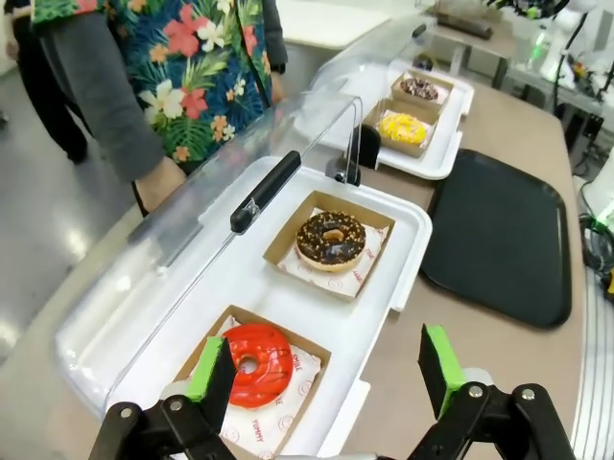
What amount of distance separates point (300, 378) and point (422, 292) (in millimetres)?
196

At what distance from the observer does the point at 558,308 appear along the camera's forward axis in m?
0.415

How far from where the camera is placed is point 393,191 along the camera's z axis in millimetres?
565

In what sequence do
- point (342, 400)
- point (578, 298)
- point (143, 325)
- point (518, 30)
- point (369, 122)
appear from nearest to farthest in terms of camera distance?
point (143, 325), point (342, 400), point (578, 298), point (369, 122), point (518, 30)

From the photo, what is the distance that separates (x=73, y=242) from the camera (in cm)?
151.8

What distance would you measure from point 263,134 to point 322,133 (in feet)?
0.196

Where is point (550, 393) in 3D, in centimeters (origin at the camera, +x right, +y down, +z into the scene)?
(31.0, 20.2, 33.3)

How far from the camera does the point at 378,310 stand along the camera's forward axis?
0.417 meters

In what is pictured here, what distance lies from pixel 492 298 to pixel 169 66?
0.584 meters

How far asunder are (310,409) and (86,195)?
1952 mm

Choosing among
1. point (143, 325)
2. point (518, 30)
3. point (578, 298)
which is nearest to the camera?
point (143, 325)

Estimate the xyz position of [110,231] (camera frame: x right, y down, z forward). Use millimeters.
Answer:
(-981, -19, 1555)

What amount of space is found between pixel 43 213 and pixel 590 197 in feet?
8.304

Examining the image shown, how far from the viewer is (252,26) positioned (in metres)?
0.560

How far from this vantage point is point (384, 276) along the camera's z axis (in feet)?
1.472

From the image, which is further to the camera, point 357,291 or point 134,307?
point 357,291

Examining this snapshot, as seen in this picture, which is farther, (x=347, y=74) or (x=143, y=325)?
(x=347, y=74)

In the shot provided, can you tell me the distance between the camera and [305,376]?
0.364 metres

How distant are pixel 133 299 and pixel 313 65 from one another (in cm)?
103.8

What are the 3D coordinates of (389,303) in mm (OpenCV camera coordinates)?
(101, 82, 407)

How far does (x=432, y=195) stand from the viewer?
559 mm

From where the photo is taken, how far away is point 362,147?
1.866ft

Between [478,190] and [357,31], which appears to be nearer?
[478,190]
